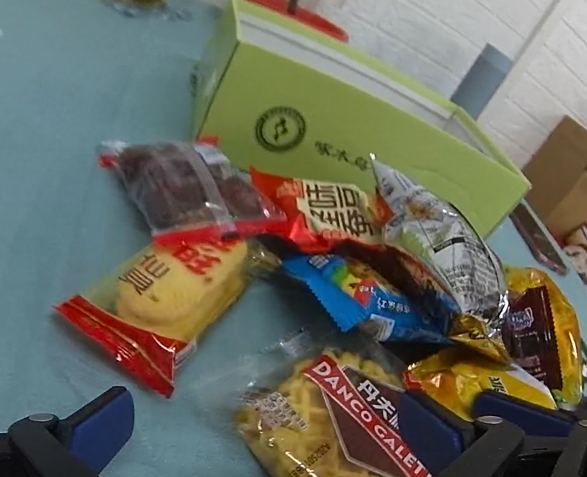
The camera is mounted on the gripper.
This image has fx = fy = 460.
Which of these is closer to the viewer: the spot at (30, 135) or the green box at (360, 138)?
The spot at (30, 135)

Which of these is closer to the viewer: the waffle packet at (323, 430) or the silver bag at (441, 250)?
The waffle packet

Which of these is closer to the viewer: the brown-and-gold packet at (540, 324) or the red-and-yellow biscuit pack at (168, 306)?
The red-and-yellow biscuit pack

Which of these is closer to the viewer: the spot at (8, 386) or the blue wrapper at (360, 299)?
The spot at (8, 386)

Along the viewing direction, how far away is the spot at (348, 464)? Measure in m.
~0.164 metres

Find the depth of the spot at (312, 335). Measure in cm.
~22.1 centimetres

